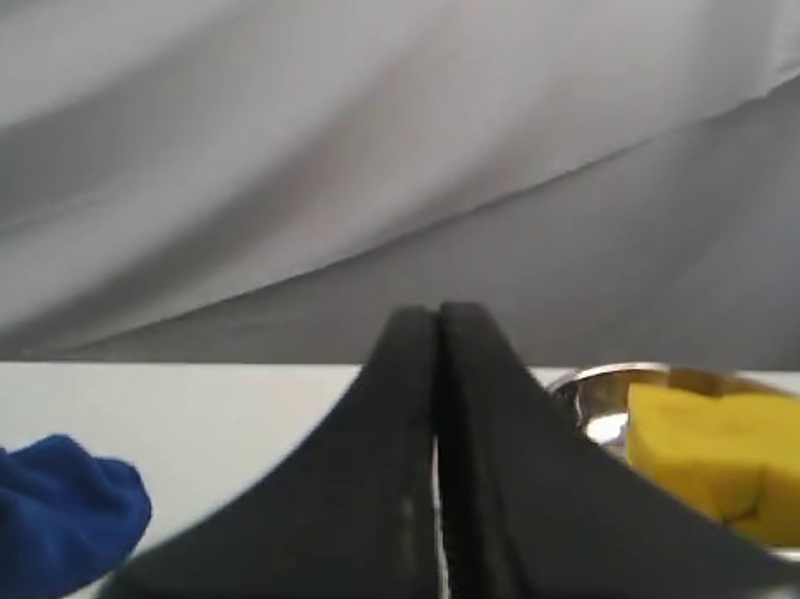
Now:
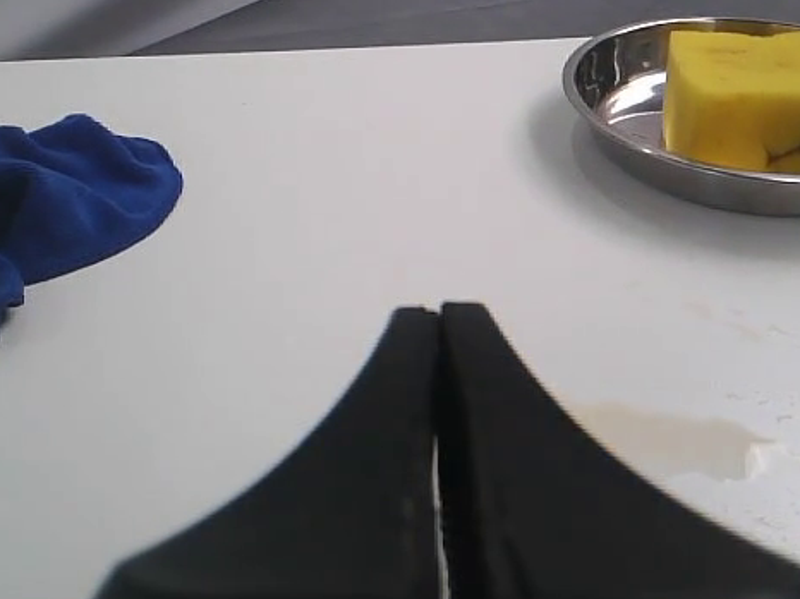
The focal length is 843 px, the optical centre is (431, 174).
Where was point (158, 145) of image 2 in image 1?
[132, 467]
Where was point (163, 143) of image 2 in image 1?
[137, 464]
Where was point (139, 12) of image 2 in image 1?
[127, 300]
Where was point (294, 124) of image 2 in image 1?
[268, 448]
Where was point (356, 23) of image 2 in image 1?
[335, 320]
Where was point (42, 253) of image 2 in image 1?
[4, 589]
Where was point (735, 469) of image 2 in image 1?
out of view
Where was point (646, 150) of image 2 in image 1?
hidden
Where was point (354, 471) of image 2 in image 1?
on the gripper
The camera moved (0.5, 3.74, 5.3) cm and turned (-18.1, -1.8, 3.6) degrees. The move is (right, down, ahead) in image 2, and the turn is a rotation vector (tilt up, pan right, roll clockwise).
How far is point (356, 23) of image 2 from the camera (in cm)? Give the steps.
Same point in image 1: (335, 320)
Lens distortion: small
Corrected for the turn = (335, 320) rotated by (18.1, 1.8, -3.6) degrees = (363, 56)
Shift in y = 56 - 23 = 33 px
Pixels from centre = 56 - 174 = -118 px
Depth = (focal length * move down - pixels from centre * move ahead) / shift = (843 * 3.74 - (-118) * 5.3) / 33 = (3152.82 - (-625.4)) / 33 = 3778.22 / 33 = 114.5 cm
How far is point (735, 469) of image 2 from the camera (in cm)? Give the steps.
Same point in image 1: out of view, so can't triangulate
Depth: about 32.7 cm
